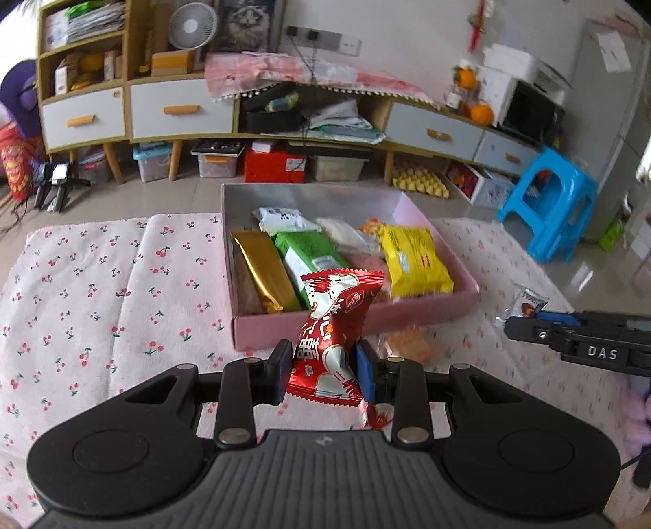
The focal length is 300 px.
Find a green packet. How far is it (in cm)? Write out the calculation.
Pixel: (306, 252)
Edge pixels: (288, 274), (329, 240)
Apparent span = √((329 - 288)² + (274 - 240)²) = 53 px
Actual span ≈ 5.0 cm
Depth = focal length × actual span / apparent span = 300 × 5.0 / 53 = 28.3 cm
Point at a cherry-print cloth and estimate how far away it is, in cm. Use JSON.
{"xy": [102, 307], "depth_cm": 23.4}
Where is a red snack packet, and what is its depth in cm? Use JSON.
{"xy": [340, 294], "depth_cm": 15.3}
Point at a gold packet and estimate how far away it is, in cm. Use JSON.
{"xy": [272, 281], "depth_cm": 25.3}
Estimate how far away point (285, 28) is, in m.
0.87
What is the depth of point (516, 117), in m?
1.00
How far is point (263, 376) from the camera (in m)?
0.10
